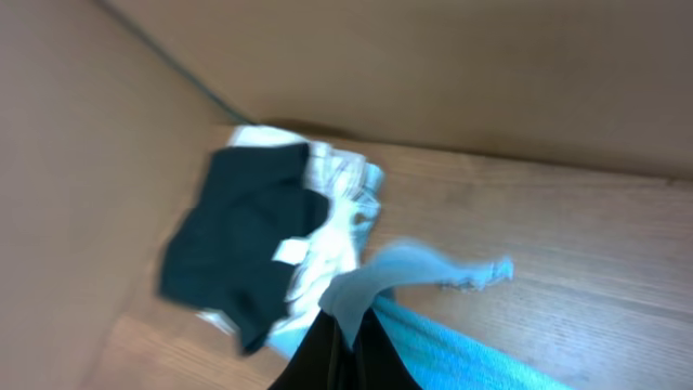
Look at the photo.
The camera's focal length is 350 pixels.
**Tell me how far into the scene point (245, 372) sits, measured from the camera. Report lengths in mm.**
481

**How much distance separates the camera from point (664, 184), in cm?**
44.0

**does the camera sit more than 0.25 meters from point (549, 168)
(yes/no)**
yes

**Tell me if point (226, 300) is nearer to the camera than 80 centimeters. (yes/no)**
yes

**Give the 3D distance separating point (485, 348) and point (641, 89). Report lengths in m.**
0.310

